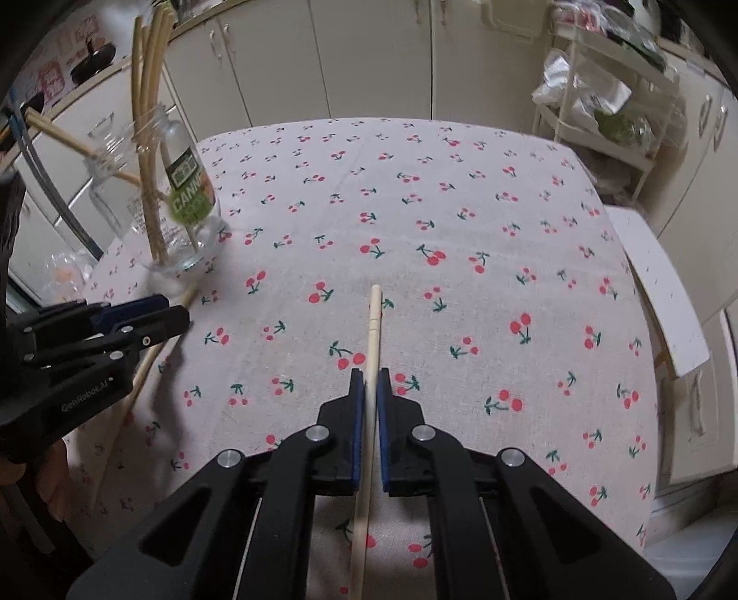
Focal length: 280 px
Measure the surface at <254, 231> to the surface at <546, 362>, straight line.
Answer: 211 millimeters
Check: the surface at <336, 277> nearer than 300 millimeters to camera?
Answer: Yes
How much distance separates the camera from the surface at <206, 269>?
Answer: 182 millimeters
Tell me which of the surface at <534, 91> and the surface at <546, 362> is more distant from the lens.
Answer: The surface at <534, 91>
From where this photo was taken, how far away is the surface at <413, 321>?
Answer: 146 millimeters
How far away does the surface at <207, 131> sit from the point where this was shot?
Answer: 984 millimeters
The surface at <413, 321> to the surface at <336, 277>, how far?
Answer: 53 millimeters
